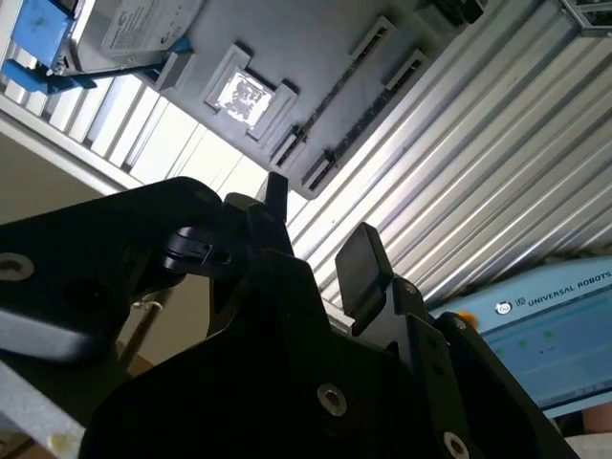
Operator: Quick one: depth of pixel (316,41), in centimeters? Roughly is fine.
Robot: It's about 30 centimeters away.
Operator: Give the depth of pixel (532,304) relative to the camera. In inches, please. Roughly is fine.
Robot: Close to 15 inches.
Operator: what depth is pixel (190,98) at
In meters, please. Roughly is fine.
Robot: 0.32 meters from the camera.
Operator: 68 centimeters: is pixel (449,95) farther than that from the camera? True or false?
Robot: False.
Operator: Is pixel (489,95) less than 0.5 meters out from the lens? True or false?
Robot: True.
